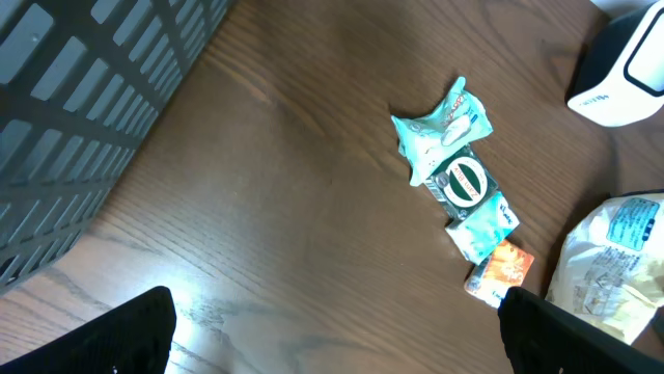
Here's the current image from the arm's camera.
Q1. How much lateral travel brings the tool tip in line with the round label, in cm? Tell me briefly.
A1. Approximately 14.8cm to the right.

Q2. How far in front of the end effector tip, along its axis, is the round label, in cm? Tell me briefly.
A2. Something like 26.8cm.

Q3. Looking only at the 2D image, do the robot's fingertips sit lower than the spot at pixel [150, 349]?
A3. No.

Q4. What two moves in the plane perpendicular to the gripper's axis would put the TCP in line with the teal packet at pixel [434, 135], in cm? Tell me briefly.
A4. The gripper should go 10.5cm to the right and 3.5cm down.

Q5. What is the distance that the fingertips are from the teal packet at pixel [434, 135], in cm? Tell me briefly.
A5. I'd put it at 29.5cm.

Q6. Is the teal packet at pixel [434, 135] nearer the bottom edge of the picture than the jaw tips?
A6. No.

